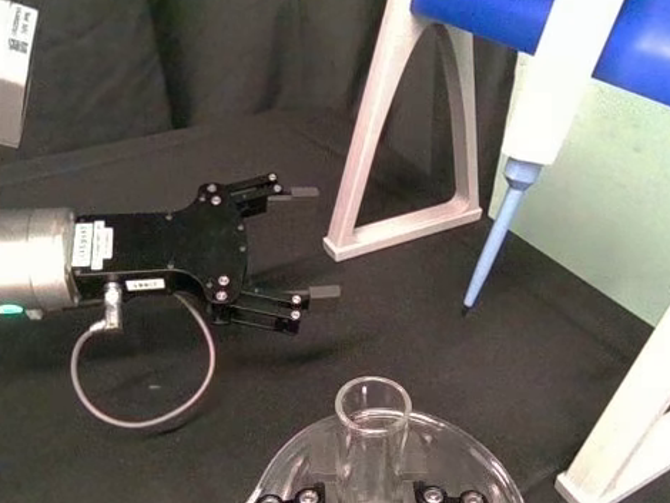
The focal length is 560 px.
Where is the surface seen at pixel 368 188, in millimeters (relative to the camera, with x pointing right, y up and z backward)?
(36, 67, -611)

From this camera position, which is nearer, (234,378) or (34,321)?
(234,378)

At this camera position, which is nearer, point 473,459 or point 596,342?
point 473,459

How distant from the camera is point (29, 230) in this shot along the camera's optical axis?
29.4 cm

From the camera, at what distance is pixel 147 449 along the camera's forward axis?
0.339 m

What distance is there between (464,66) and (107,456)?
390mm

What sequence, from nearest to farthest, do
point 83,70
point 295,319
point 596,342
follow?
point 295,319
point 596,342
point 83,70

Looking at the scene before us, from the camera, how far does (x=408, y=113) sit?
0.848 m

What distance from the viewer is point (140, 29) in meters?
0.651

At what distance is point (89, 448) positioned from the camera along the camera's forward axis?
1.113 feet

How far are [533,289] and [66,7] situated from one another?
1.819 feet

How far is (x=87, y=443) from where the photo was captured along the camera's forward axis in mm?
341

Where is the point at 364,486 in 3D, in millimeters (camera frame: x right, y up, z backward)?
(8, -60, -141)

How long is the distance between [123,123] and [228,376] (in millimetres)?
439

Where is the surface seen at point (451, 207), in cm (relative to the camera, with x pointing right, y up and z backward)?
(11.6, 4.4, -56.7)

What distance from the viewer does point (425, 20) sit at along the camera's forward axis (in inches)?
16.44

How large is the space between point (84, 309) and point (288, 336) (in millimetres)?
167

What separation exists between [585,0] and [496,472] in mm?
215

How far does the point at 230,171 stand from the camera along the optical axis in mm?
647

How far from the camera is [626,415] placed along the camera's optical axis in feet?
0.943

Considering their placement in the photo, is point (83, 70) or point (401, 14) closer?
point (401, 14)

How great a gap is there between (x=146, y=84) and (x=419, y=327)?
1.538 feet

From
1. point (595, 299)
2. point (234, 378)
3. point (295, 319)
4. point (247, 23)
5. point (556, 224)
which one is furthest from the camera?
point (556, 224)
